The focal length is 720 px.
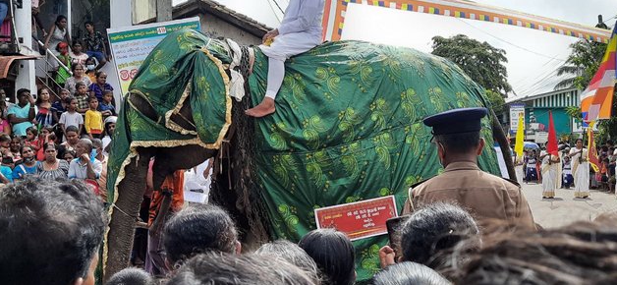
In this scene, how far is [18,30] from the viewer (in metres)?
14.8

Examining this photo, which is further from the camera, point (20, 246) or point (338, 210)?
point (338, 210)

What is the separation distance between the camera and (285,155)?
4957 millimetres

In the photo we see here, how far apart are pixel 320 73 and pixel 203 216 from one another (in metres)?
2.49

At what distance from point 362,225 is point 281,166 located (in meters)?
0.68

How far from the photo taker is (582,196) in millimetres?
19644

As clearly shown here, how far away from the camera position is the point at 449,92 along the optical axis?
525 cm

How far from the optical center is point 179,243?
2.63 meters

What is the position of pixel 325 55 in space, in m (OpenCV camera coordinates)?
(0.12, -0.61, 5.08)

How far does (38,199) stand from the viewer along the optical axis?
1.80m

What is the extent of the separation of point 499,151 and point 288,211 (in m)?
1.95

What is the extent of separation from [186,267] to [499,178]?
83.6 inches

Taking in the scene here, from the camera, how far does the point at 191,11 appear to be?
14.2m

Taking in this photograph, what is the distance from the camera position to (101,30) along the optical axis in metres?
22.2

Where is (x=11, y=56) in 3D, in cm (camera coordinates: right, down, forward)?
(-576, -167, 1398)

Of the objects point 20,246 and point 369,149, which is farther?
point 369,149

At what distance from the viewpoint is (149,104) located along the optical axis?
189 inches

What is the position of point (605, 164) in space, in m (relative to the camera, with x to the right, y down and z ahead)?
(9.07, 0.67, 22.06)

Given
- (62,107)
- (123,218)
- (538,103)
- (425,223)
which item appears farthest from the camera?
(538,103)

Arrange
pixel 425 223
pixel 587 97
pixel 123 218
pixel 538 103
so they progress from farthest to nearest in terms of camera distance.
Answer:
pixel 538 103 → pixel 587 97 → pixel 123 218 → pixel 425 223

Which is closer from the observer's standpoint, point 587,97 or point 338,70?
point 338,70

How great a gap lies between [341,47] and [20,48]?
430 inches

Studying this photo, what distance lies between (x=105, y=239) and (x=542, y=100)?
57348 mm
